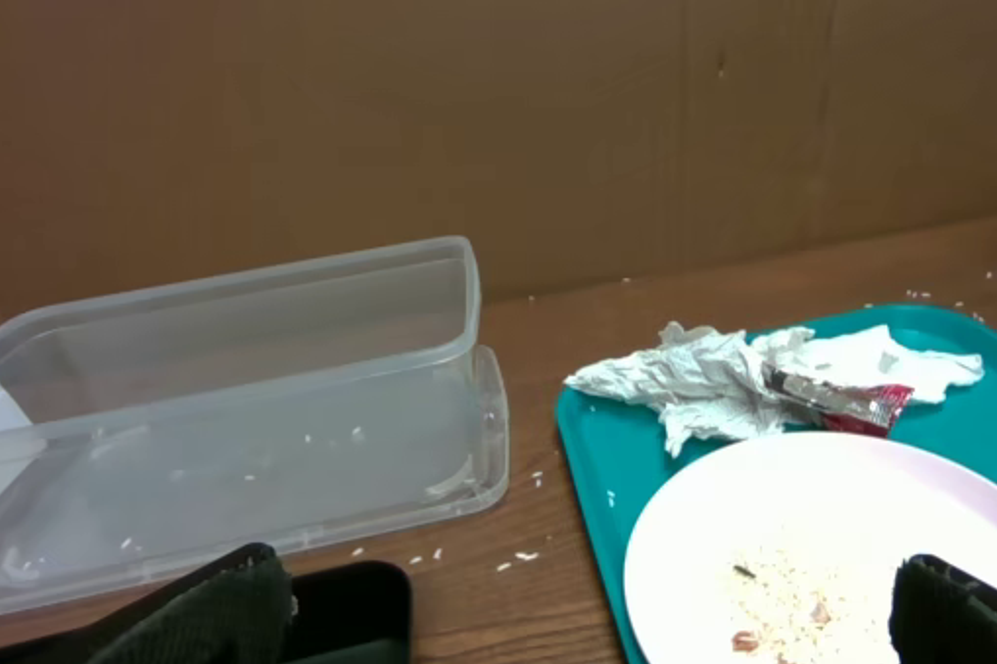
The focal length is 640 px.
**Question:** In the camera view, is neither 'the gripper is right of the red wrapper' nor 'the red wrapper is left of the gripper' false?
**Answer:** no

**Question:** If the camera turned away from the white plate near (827,480) by mistake, from which edge of the view would the white plate near (827,480) leave, left or right?
**Answer:** right

**Question:** Sideways bump of the red wrapper with the gripper: trailing edge is right or left, camera view?
**Answer:** left

**Question:** If the white plate near (827,480) gets towed away from the middle of the image, which side goes first, left or right?
**Answer:** right

